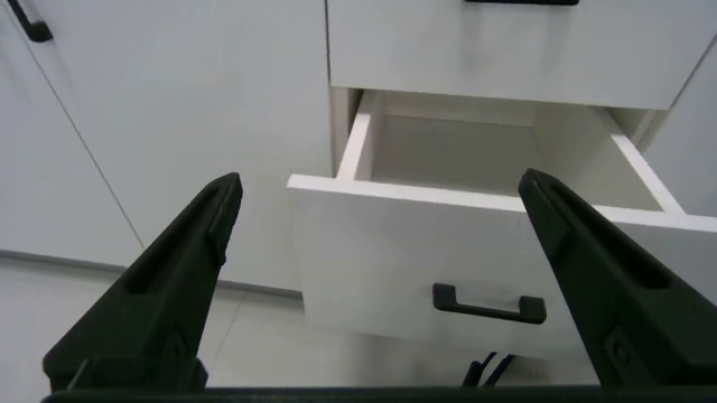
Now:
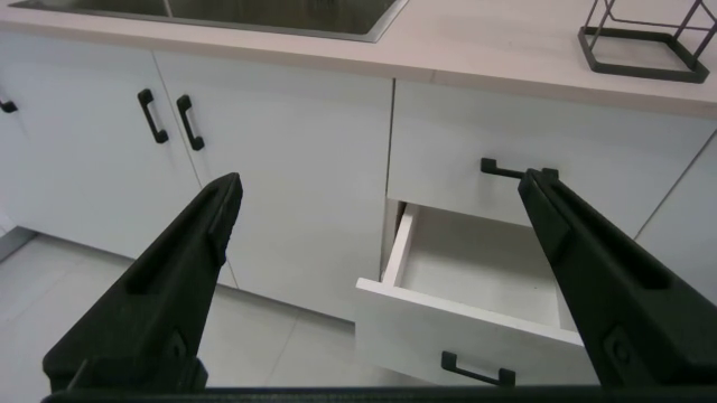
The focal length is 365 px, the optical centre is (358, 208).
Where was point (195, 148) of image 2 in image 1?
[36, 39]
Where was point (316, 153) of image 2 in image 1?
[219, 22]
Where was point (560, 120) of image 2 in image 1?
out of view
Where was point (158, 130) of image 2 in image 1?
out of view
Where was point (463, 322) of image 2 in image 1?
[462, 220]
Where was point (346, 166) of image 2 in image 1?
[266, 37]
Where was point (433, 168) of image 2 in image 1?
[391, 19]
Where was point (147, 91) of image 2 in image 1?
out of view
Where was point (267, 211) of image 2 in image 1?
[168, 138]
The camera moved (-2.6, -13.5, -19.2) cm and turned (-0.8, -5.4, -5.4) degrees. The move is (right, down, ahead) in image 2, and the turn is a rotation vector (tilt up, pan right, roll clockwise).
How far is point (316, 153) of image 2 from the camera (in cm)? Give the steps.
In image 1: (219, 22)
Lens distortion: small
Without the rotation = (219, 22) rotated by (0.8, 5.4, 5.4) degrees = (274, 11)
Parallax in y = 11 - 153 = -142 px
Pixels from centre = 11 - 208 = -197 px
Depth = (focal length * move down - pixels from centre * move ahead) / parallax = (365 * (-13.5) - (-197) * (-19.2)) / (-142) = (-4927.5 - 3782.4) / (-142) = -8709.9 / (-142) = 61.3 cm
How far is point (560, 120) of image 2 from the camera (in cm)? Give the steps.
In image 1: out of view, so can't triangulate
Estimated depth ≈ 46.3 cm
